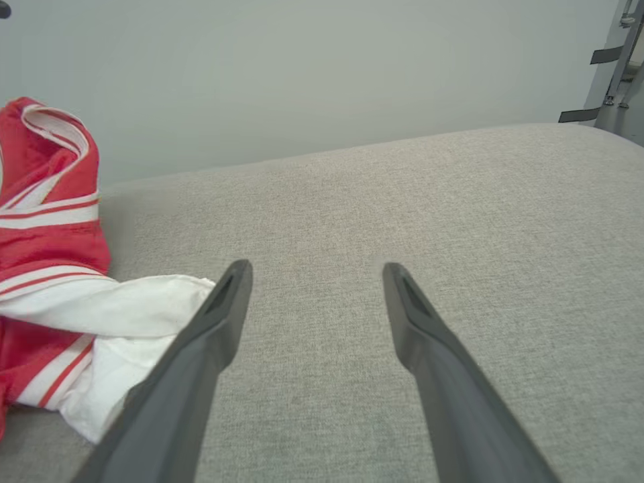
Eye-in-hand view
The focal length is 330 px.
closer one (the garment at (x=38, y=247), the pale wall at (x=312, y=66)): The garment.
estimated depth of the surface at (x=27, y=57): 46.7 centimeters.
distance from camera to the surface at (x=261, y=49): 47.0 centimeters.
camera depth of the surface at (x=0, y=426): 14.5 centimeters.
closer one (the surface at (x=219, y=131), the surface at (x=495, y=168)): The surface at (x=495, y=168).
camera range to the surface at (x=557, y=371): 15.9 centimeters.
